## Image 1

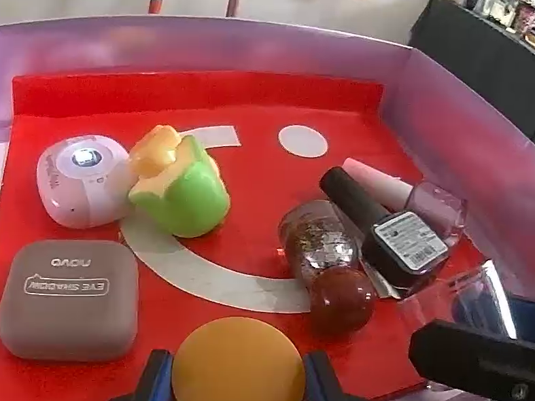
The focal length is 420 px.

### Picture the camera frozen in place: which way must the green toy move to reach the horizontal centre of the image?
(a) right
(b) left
a

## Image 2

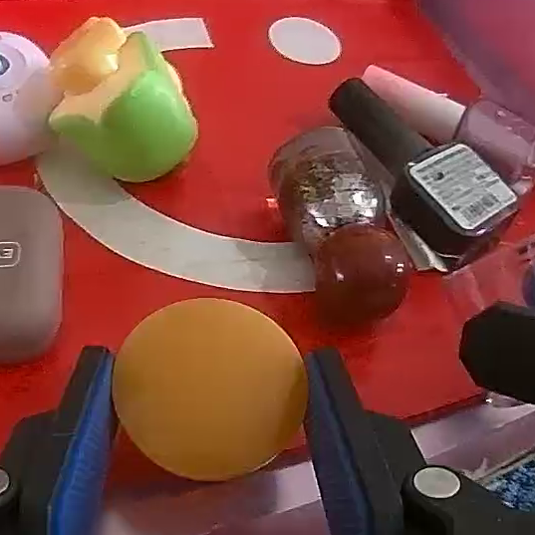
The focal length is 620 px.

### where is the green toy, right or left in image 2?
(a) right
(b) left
b

